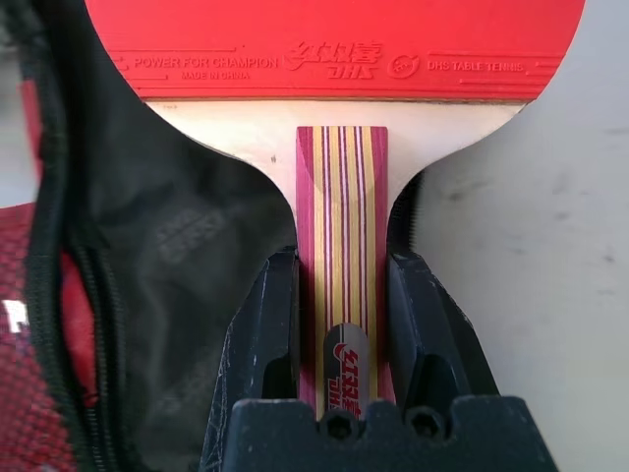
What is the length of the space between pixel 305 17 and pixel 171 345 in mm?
118

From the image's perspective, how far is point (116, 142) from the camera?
6.34 inches

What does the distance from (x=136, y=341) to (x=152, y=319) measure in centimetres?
1.0

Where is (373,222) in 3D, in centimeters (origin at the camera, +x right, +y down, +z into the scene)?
(1.7, -0.4, 10.3)

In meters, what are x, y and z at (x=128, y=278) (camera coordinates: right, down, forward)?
(-0.070, 0.017, 0.149)

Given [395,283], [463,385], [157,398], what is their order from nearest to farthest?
[463,385] → [395,283] → [157,398]

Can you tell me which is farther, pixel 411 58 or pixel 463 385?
pixel 411 58

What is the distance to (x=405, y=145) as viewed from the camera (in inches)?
4.28

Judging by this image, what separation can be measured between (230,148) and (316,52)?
35mm

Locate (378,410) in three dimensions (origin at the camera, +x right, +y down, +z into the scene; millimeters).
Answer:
(11, 28, 61)

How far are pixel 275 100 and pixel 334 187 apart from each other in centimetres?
2.9

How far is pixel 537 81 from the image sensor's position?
10.6cm

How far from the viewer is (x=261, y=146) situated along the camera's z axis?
10.7 centimetres

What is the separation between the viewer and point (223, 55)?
103 millimetres

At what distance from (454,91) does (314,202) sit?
0.050 metres

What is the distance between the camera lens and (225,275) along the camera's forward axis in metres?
0.149

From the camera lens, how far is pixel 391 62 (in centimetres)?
10.4

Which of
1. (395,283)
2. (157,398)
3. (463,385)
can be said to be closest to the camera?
(463,385)

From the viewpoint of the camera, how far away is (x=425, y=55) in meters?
0.104

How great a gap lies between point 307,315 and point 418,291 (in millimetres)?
30

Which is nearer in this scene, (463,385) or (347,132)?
(463,385)

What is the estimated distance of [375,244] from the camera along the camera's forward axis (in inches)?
4.10

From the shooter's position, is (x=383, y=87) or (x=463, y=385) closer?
(x=463, y=385)
